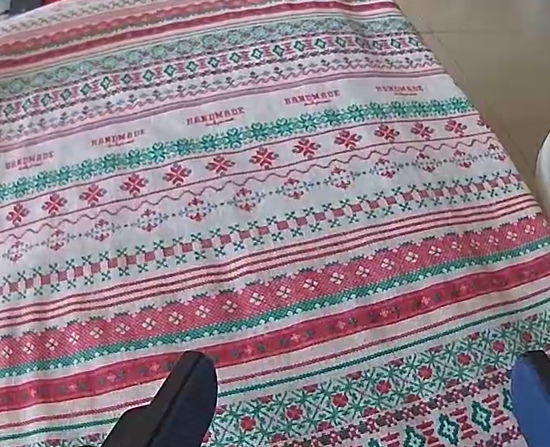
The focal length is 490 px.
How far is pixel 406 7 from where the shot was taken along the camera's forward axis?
3.496 feet

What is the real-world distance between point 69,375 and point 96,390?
1.9 centimetres

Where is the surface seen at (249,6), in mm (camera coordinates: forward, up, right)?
(444, 207, -31)

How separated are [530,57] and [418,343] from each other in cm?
97.1

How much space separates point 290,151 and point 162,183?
0.09m

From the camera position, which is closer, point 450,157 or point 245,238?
point 245,238

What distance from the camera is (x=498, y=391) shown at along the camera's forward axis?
21.8 centimetres

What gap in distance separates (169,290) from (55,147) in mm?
158

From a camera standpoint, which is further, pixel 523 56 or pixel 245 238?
pixel 523 56

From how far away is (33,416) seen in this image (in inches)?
8.72

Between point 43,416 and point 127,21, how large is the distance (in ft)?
1.20

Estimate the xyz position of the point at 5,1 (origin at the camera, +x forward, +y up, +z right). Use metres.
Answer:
(0.983, 0.526, -0.680)

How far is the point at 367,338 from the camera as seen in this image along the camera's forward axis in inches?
9.57

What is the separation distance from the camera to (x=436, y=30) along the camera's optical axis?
3.302 ft

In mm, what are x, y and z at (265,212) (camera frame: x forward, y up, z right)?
(296, 6, -6)

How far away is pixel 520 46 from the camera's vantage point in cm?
98.2

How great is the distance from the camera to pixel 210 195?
30.6 centimetres

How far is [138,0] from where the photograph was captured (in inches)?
18.24

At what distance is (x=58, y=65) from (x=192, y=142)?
18.3 cm

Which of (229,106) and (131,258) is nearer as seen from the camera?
(131,258)

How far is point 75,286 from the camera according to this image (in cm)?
27.0

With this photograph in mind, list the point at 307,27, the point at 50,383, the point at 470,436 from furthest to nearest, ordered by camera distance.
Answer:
the point at 307,27, the point at 50,383, the point at 470,436

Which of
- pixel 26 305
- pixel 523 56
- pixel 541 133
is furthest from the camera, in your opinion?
pixel 523 56
